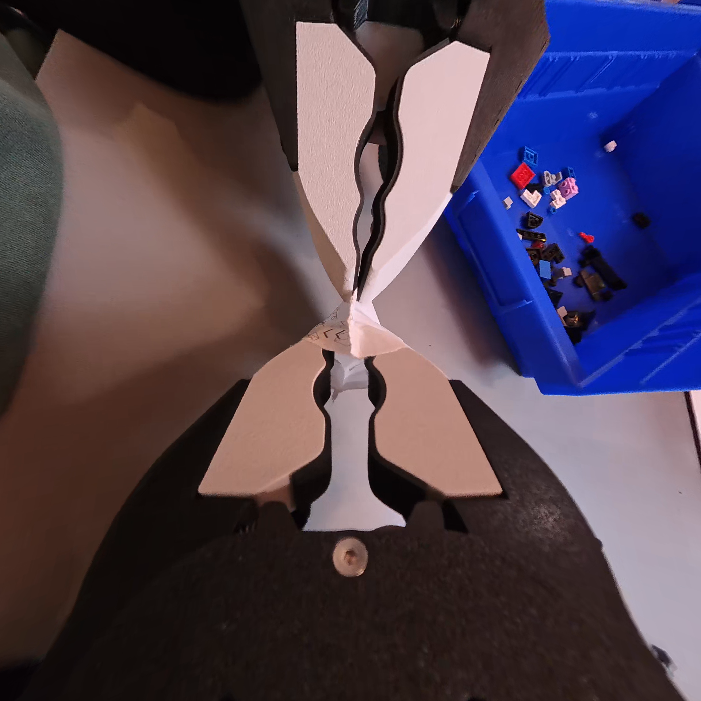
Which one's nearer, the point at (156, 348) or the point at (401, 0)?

point at (401, 0)

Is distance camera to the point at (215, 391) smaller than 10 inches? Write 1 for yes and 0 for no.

1

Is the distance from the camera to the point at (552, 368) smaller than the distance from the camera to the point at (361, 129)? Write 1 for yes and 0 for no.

0

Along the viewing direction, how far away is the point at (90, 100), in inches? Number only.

6.7

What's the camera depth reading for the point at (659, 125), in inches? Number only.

11.6

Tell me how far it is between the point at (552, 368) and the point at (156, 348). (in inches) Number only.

9.2

